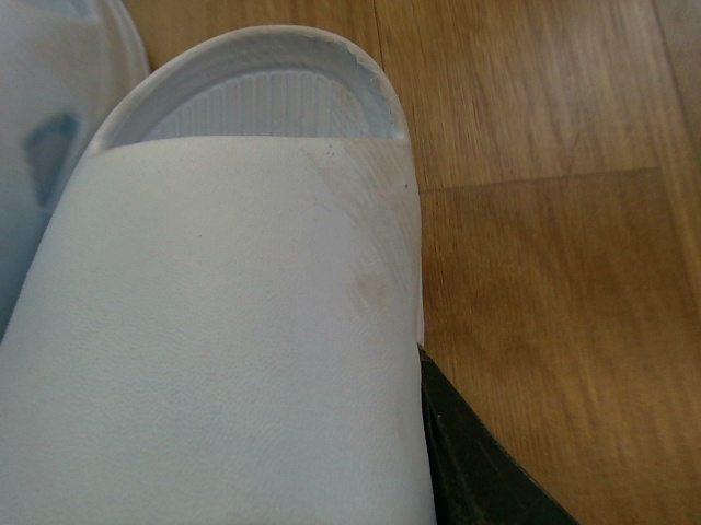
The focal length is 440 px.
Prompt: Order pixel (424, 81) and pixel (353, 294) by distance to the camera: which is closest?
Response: Pixel (353, 294)

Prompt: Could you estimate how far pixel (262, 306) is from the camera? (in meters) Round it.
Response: 0.06m

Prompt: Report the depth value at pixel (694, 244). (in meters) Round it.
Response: 0.16m

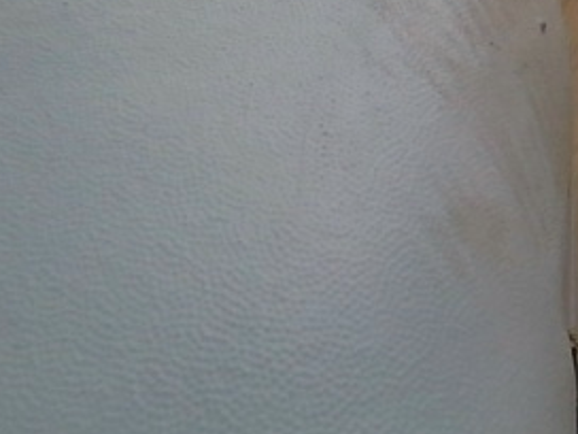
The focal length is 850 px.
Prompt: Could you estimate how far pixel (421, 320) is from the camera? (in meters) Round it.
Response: 0.07m

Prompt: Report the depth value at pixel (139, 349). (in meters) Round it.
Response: 0.06m

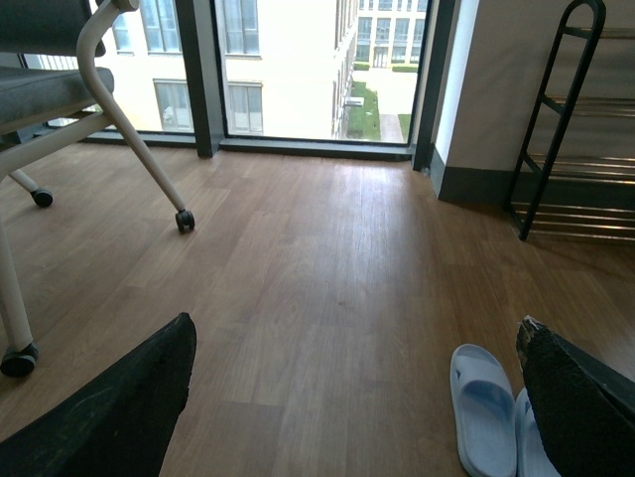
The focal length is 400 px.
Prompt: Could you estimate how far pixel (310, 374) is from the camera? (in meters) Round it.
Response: 0.68m

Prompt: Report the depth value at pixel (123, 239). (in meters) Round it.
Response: 1.03m

